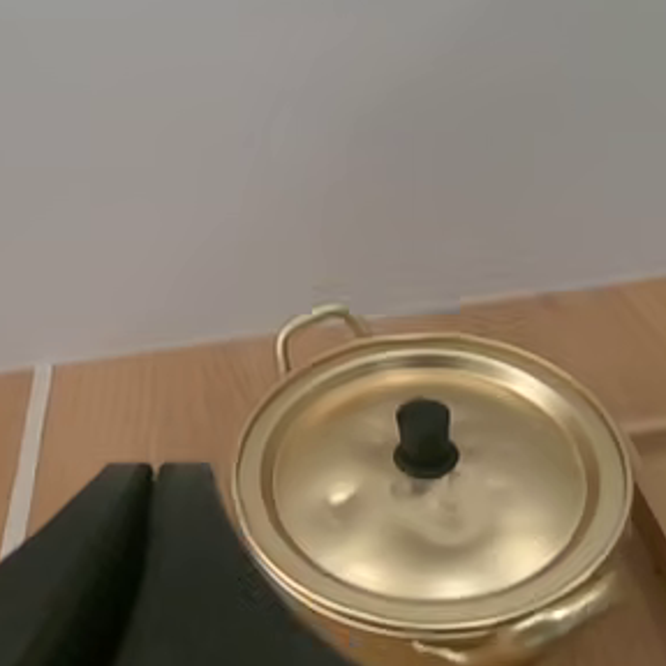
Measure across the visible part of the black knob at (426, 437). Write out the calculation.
Real size ≈ 3.2 cm
Opposite edges: (426, 401), (426, 477)
Apparent size = 477 − 401 = 76 px
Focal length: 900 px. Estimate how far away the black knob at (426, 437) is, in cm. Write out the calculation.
Distance from the camera = focal length × real size ÷ apparent size = 900 × 3.2 ÷ 76 = 37.9 cm
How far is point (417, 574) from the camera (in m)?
0.347
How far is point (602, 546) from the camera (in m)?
0.341
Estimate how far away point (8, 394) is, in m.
0.585
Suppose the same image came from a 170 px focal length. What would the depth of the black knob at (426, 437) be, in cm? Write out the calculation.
Distance from the camera = focal length × real size ÷ apparent size = 170 × 3.2 ÷ 76 = 7.2 cm
